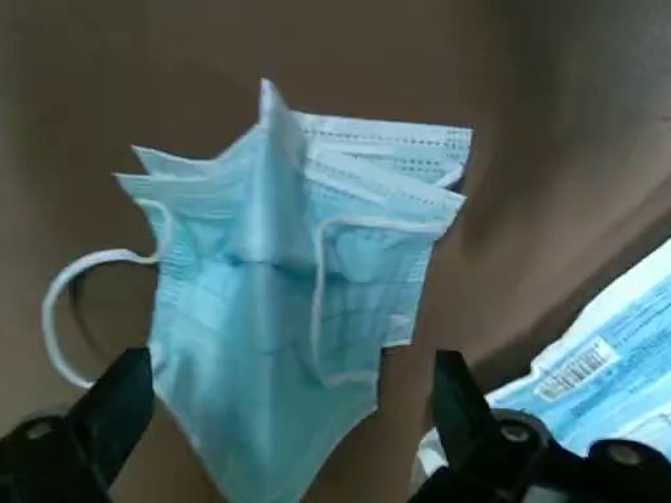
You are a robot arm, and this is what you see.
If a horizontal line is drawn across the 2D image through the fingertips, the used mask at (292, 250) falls above it.
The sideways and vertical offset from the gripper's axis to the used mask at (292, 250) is 2 mm to the left and 31 mm up.
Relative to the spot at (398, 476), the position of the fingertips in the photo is higher.
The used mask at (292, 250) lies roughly 34 mm from the fingertips.
